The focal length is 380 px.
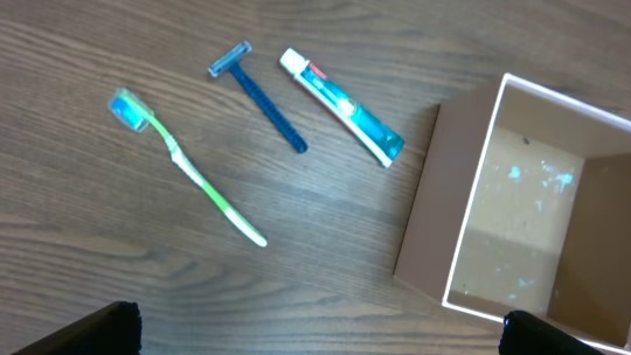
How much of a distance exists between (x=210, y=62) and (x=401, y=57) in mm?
188

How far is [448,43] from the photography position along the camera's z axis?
0.398 metres

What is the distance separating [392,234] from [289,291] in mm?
116

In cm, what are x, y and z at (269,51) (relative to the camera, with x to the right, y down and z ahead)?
(-4.4, -12.0, 36.7)

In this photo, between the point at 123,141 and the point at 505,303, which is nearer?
the point at 123,141

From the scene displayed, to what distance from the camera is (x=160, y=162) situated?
0.345 metres

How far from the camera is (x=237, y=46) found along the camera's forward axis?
13.73 inches

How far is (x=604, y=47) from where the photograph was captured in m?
0.430

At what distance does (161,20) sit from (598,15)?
472 millimetres

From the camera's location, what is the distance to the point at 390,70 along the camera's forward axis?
0.386m

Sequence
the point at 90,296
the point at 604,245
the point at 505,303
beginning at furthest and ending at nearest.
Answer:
the point at 505,303 → the point at 604,245 → the point at 90,296

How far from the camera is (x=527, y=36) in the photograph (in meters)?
0.415

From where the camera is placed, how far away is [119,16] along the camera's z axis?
1.133 feet

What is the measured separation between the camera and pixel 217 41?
0.359 metres

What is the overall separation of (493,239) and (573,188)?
113 millimetres

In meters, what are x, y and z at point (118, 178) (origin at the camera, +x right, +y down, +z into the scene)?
(-0.175, 0.001, 0.338)

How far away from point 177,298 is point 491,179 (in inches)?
13.16

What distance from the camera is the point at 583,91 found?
42.3cm

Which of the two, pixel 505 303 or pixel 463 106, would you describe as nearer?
pixel 463 106

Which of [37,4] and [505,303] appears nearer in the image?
[37,4]

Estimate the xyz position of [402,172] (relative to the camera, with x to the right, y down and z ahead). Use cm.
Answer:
(8.8, -0.5, 38.3)

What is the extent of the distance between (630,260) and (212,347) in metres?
0.387

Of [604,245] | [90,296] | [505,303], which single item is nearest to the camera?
[90,296]
